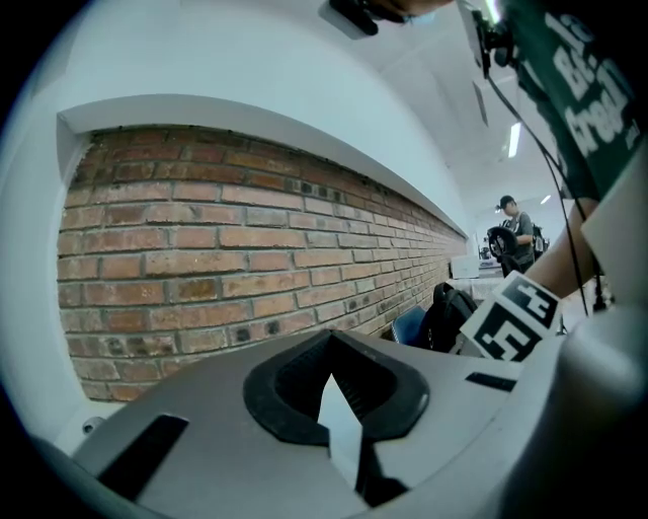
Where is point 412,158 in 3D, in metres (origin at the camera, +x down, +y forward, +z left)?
(-0.621, 0.768, -0.532)

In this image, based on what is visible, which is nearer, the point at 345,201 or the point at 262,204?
the point at 262,204

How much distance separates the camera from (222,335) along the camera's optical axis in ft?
0.972

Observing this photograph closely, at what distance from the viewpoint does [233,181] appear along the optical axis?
346mm

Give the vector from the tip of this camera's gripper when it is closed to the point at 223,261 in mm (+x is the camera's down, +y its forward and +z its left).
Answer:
(-49, 211, 250)

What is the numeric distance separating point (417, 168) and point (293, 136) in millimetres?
823

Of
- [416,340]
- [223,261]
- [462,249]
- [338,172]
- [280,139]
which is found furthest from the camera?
[462,249]

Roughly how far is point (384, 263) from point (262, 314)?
0.558 m

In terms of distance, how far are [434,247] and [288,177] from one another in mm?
1364

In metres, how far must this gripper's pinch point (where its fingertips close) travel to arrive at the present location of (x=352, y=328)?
0.478

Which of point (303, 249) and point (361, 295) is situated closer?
point (303, 249)

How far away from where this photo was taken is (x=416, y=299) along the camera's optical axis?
87.6 cm

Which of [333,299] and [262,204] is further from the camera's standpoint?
[333,299]

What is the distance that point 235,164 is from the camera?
34.9 centimetres

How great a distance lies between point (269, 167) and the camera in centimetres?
40.9

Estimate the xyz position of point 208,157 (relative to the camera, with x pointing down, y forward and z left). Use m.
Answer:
(-0.273, 0.304, 0.316)

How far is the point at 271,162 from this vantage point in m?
0.414

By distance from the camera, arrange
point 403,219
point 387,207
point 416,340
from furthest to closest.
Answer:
point 403,219
point 387,207
point 416,340

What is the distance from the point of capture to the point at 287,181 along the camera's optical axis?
44.0 cm

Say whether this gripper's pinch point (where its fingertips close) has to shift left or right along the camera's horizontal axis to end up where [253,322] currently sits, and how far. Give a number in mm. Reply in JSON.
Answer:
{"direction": "left", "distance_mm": 188}

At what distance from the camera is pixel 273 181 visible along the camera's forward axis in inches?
16.30

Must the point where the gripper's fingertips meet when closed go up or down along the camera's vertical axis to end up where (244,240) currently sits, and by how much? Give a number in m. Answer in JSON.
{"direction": "up", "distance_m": 0.100}

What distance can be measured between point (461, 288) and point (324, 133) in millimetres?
1718

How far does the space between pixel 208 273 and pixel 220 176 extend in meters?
0.250

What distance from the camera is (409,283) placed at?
82.8 centimetres

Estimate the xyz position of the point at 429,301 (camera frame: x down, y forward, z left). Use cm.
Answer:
(32.6, 102.4, -79.7)

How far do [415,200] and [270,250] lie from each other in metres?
0.933
